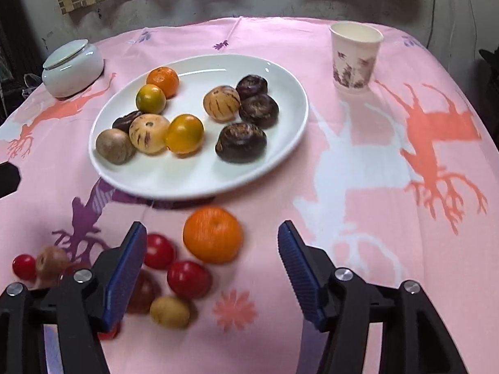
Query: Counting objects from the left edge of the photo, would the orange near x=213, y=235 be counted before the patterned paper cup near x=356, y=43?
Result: yes
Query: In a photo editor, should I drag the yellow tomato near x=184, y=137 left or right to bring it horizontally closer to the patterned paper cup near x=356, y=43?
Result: right
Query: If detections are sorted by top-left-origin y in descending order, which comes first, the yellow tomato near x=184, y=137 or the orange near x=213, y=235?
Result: the orange
